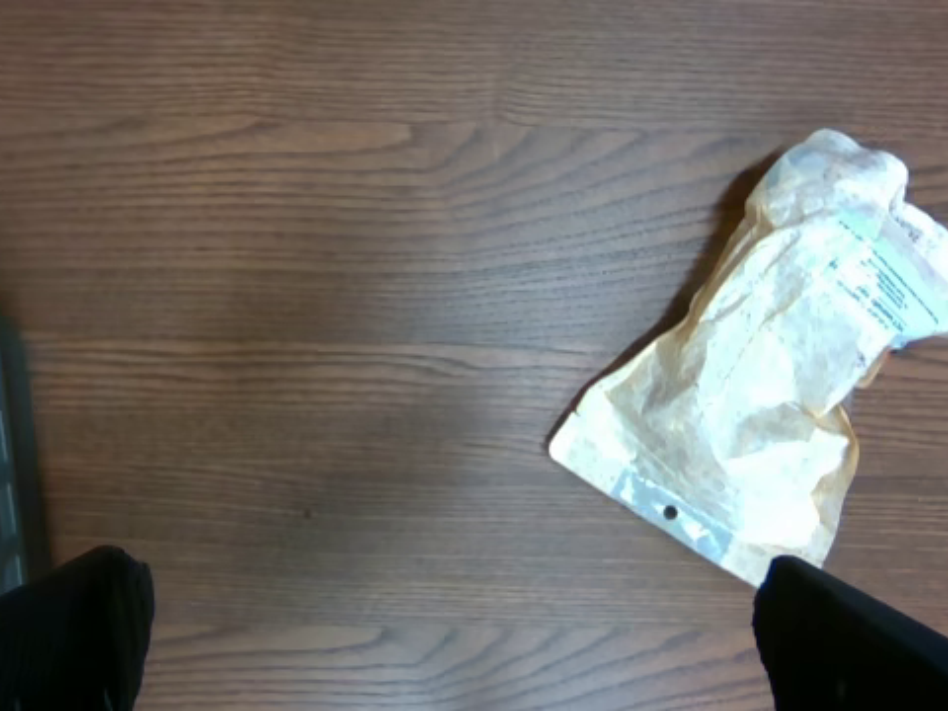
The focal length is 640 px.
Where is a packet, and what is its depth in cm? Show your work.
Location: (706, 435)
Edge pixels: (650, 522), (932, 219)
Span in the image = √((932 − 650)² + (522 − 219)²) = 414 px
Physical span ≈ 21.0 cm
Depth = focal length × physical span / span in the image = 640 × 21.0 / 414 = 32.5 cm
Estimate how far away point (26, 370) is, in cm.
35.6
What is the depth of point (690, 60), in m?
0.360
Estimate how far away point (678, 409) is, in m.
0.336
